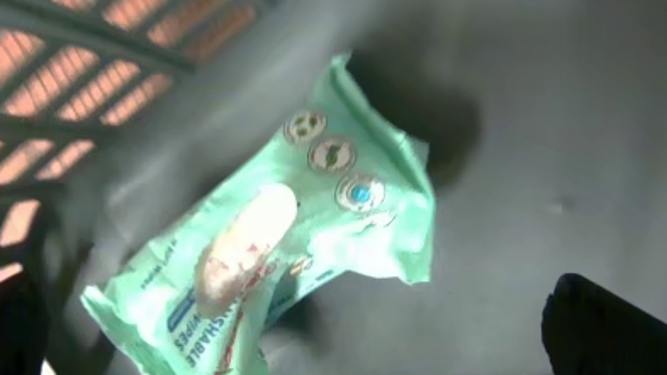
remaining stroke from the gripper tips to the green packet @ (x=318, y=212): 6.6 centimeters
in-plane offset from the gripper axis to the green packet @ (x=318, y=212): Right 0.8 centimeters and down 2.9 centimeters
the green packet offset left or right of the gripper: Right 0.8 centimeters
